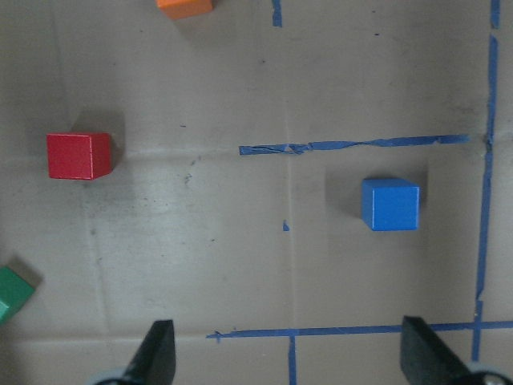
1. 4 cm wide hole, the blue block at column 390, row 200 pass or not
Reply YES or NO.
NO.
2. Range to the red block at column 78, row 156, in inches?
15.6 in.
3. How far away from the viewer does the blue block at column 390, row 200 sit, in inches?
15.6 in.
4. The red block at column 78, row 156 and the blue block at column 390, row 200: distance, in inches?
13.2 in.
